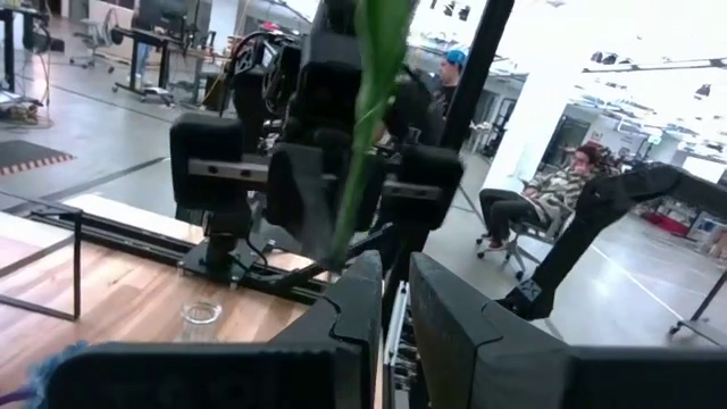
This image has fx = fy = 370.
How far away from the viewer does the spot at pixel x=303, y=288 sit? 30.0 inches
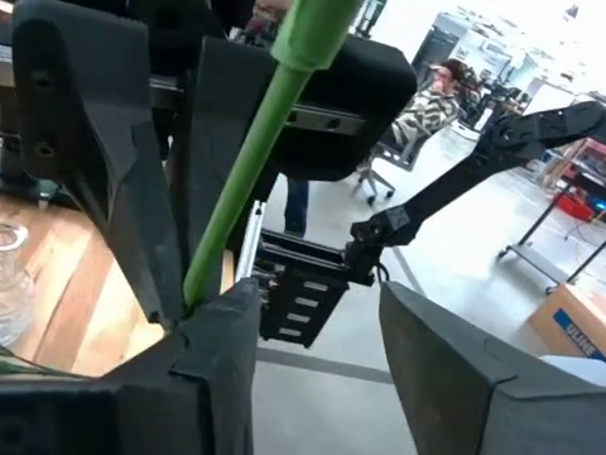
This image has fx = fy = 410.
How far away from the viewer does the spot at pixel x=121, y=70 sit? 4.3 inches
